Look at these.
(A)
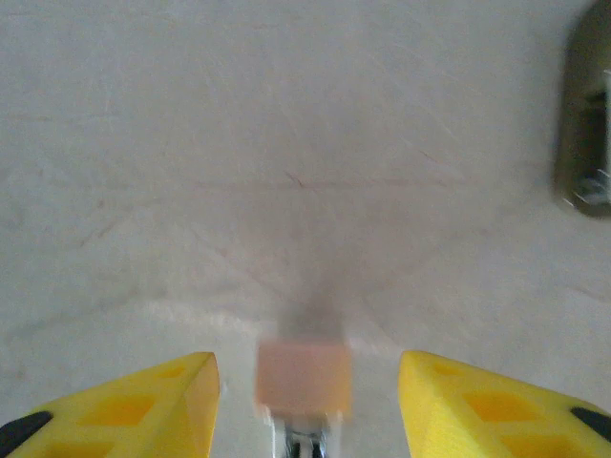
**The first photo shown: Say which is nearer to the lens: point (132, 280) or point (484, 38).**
The nearer one is point (484, 38).

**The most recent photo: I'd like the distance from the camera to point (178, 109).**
Around 0.131 meters.

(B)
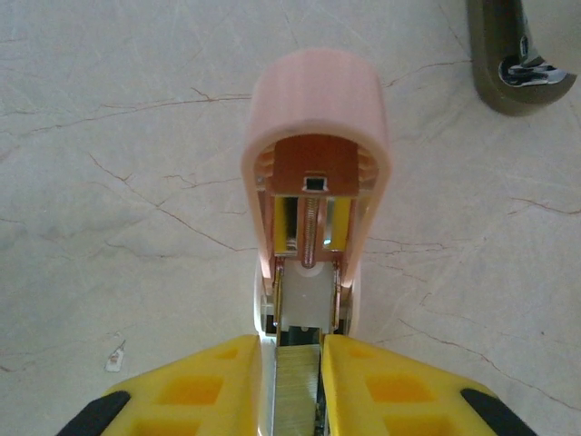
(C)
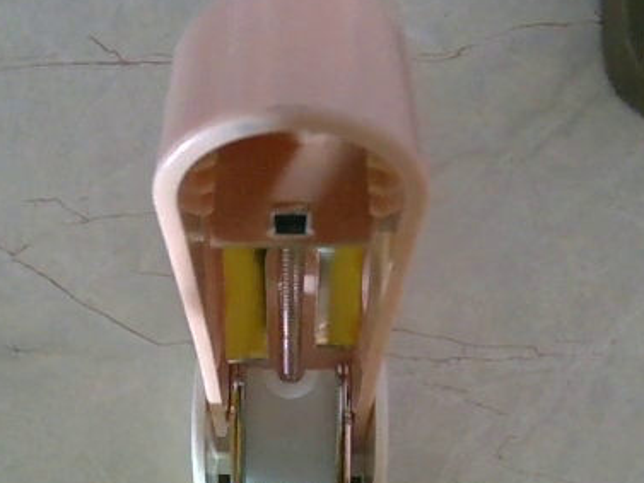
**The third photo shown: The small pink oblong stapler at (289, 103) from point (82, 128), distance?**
~0.079 meters

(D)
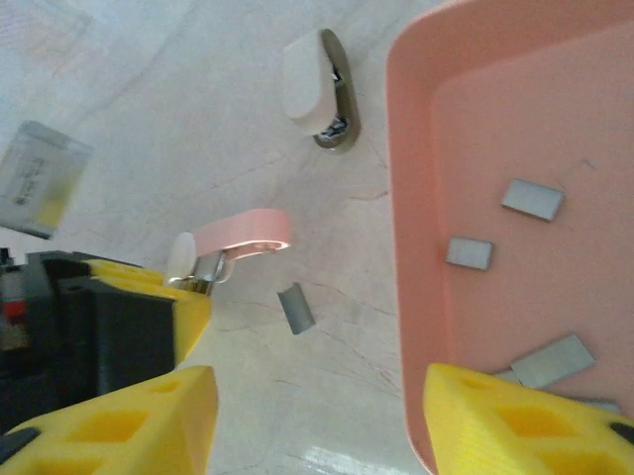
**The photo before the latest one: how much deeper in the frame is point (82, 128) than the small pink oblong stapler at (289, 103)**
My estimate is 0.067 meters.

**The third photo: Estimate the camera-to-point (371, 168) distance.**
0.062 meters from the camera.

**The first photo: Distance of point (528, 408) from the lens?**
Roughly 0.064 meters from the viewpoint.

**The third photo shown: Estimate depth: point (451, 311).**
About 0.119 meters.

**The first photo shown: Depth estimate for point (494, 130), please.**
Its depth is about 0.126 meters.

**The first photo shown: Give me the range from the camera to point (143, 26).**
Maybe 0.125 meters.

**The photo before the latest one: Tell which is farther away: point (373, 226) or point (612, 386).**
I think point (612, 386).

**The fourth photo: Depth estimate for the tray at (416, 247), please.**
0.162 meters.

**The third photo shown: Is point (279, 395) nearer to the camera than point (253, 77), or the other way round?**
I'd say point (253, 77).

